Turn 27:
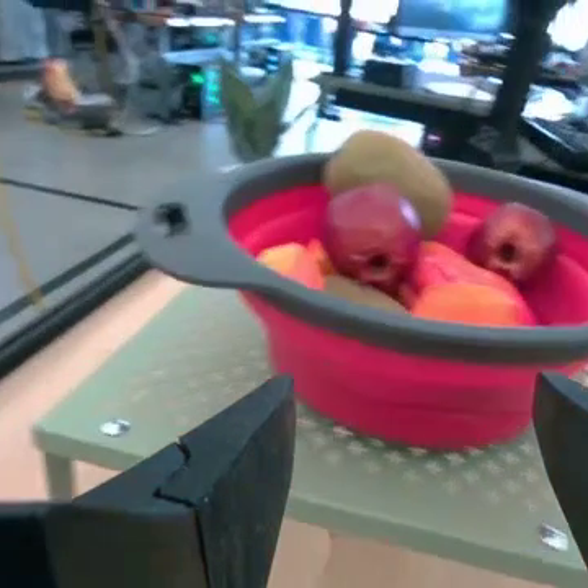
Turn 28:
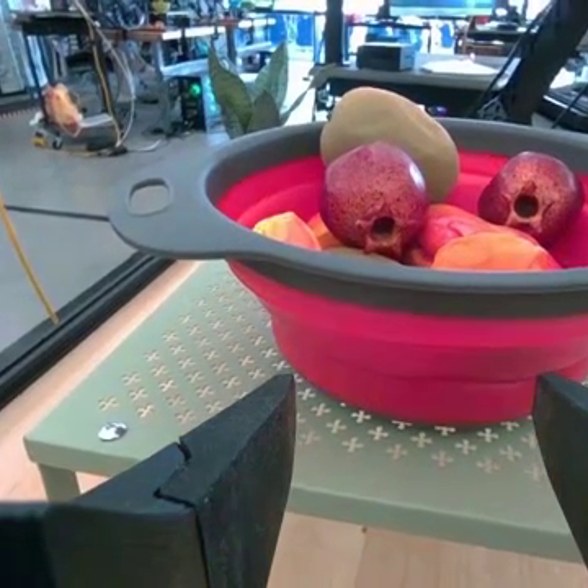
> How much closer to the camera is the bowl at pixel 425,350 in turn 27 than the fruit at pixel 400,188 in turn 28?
53 mm
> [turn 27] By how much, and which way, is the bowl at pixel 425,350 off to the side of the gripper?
Right: 8 mm
